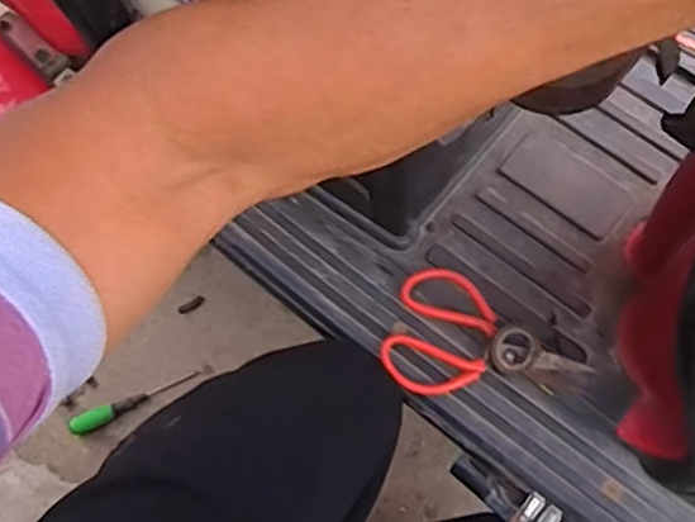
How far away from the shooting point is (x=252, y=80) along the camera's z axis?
243 mm

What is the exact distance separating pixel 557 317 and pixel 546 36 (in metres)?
0.507

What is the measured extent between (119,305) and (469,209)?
56.5 centimetres

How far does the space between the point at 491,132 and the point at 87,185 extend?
60.2cm

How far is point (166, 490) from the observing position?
0.561m

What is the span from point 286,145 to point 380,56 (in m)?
0.045

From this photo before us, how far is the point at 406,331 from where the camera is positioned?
28.52 inches

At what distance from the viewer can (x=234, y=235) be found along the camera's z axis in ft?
2.511

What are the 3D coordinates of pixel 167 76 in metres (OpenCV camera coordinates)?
(-0.060, -0.062, 0.243)

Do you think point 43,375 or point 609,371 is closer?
point 43,375

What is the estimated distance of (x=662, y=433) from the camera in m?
0.659

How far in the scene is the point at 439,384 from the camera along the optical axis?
0.690m

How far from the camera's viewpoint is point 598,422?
680 mm

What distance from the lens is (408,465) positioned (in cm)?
90.2

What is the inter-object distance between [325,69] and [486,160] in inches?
22.11

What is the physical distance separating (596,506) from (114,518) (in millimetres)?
412

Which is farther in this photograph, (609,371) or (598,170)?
(598,170)

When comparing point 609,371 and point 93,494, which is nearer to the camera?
point 93,494

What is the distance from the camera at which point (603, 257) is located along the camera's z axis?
734 millimetres

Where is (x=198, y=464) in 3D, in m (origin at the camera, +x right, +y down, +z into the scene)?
(-0.118, 0.161, 0.572)

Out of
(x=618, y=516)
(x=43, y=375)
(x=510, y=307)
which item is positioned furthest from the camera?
(x=510, y=307)

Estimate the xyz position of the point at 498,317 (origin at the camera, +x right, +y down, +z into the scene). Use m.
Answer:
(0.148, 0.055, 0.709)

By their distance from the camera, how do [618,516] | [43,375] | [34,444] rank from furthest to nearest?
1. [34,444]
2. [618,516]
3. [43,375]
